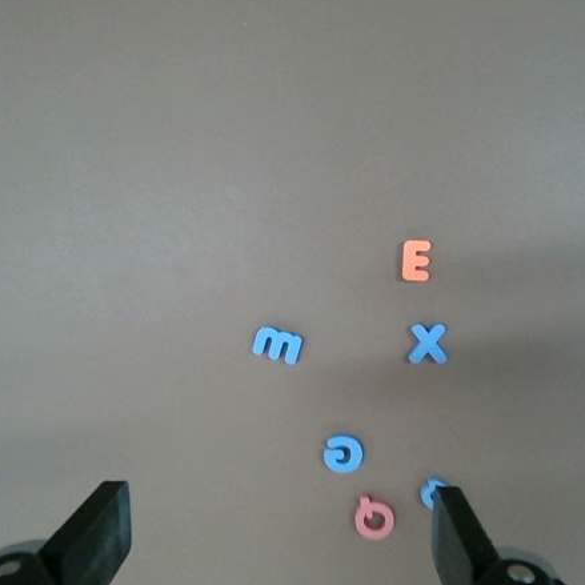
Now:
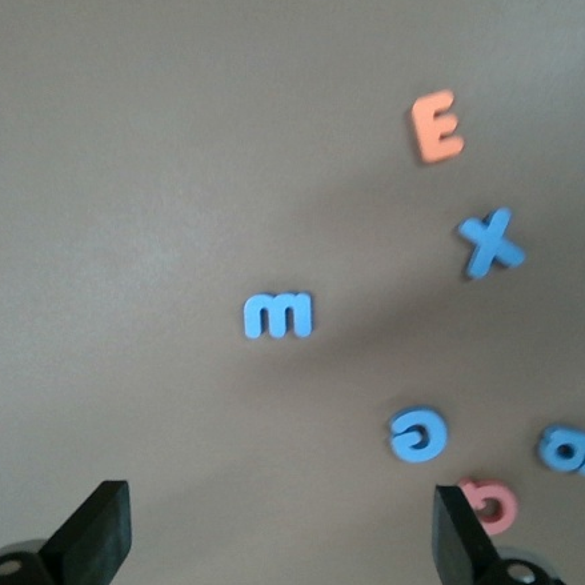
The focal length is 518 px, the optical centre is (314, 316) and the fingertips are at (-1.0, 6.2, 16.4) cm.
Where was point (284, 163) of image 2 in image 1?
[313, 249]
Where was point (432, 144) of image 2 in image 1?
[409, 269]
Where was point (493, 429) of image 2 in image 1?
[394, 466]
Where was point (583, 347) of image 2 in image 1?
[468, 430]
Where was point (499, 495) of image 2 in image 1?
[384, 512]
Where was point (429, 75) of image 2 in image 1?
[421, 227]
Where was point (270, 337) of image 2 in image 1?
[267, 357]
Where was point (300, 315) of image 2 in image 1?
[292, 349]
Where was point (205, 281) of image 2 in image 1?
[237, 308]
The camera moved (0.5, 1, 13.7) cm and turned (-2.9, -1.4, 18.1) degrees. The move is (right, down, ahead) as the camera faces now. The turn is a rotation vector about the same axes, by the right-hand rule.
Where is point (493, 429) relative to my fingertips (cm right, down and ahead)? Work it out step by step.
Same point in image 1: (394, 466)
Lens distortion: small
Without the rotation = (394, 466) rotated by (2.9, 1.4, -18.1) degrees = (444, 405)
Shift in x = 444 − 493 = -49 px
Pixels from centre = 444 − 314 = 130 px
Depth = (focal length × move right − pixels from centre × move ahead) ÷ shift = (518 × 0.5 − 130 × 13.7) ÷ (-49) = (259 − 1781) ÷ (-49) = -1522 ÷ (-49) = 31.1 cm
Right of the camera = (x − centre x) × depth ÷ focal length = (493 − 314) × 31.1 ÷ 518 = 10.7 cm
Down from the camera = (y − centre y) × depth ÷ focal length = (429 − 316) × 31.1 ÷ 518 = 6.8 cm
From the fingertips = (right, down, depth) − fingertips = (10.7, 6.8, 31.1) − (-1.0, 6.2, 16.4) = (11.7, 0.6, 14.7) cm
Between the fingers? no
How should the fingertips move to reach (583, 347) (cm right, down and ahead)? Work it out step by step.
Same point in image 1: (468, 430)
Lens distortion: small
Without the rotation = (468, 430) rotated by (2.9, 1.4, -18.1) degrees = (504, 349)
Shift in x = 504 − 583 = -79 px
Pixels from centre = 504 − 314 = 190 px
Depth = (focal length × move right − pixels from centre × move ahead) ÷ shift = (518 × 0.5 − 190 × 13.7) ÷ (-79) = (259 − 2603) ÷ (-79) = -2344 ÷ (-79) = 29.7 cm
Right of the camera = (x − centre x) × depth ÷ focal length = (583 − 314) × 29.7 ÷ 518 = 15.4 cm
Down from the camera = (y − centre y) × depth ÷ focal length = (347 − 316) × 29.7 ÷ 518 = 1.8 cm
From the fingertips = (right, down, depth) − fingertips = (15.4, 1.8, 29.7) − (-1.0, 6.2, 16.4) = (16.4, -4.4, 13.3) cm
Between the fingers? no
